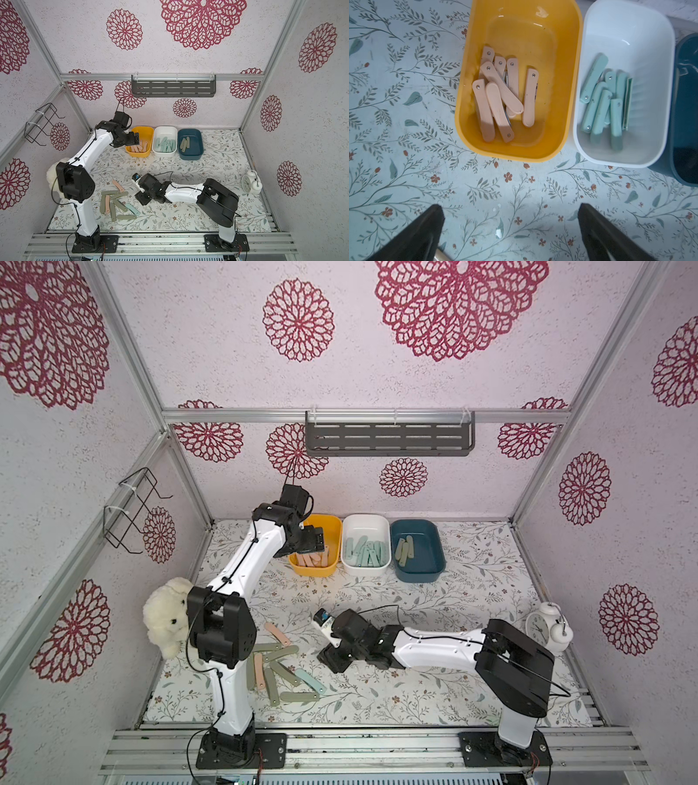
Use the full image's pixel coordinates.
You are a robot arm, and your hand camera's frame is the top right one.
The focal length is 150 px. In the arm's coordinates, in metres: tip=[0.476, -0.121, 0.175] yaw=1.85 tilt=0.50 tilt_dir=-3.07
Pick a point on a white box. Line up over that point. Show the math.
White box: at (644, 33)
Going straight down, the gripper lands at: (504, 160)
Error right in the picture: about 0.255 m
Error up in the picture: about 0.216 m
Picture right, in the arm's axes = (cos(yaw), sin(yaw)) = (cos(1.85), sin(1.85)) = (-0.276, 0.961)
Picture up, in the arm's axes = (-sin(yaw), cos(yaw)) = (-0.961, -0.276)
Move = error right * picture right + error up * picture up = 0.255 * (-0.276, 0.961) + 0.216 * (-0.961, -0.276) = (-0.278, 0.185) m
Target = tip + move = (0.476, -0.121) + (-0.278, 0.185) = (0.198, 0.064) m
Length of the move = sqrt((-0.278)^2 + 0.185^2) = 0.334 m
Lined up to begin with (within 0.02 m)? 0.334 >= 0.02, so no
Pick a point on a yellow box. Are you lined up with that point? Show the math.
Yellow box: at (573, 67)
Going straight down, the gripper lands at: (504, 160)
Error right in the picture: about 0.102 m
Error up in the picture: about 0.139 m
Picture right, in the arm's axes = (cos(yaw), sin(yaw)) = (cos(1.85), sin(1.85)) = (-0.276, 0.961)
Picture up, in the arm's axes = (-sin(yaw), cos(yaw)) = (-0.961, -0.276)
Move = error right * picture right + error up * picture up = 0.102 * (-0.276, 0.961) + 0.139 * (-0.961, -0.276) = (-0.162, 0.060) m
Target = tip + move = (0.476, -0.121) + (-0.162, 0.060) = (0.314, -0.061) m
Length of the move = sqrt((-0.162)^2 + 0.060^2) = 0.173 m
Lined up (within 0.02 m)? 0.173 >= 0.02, so no
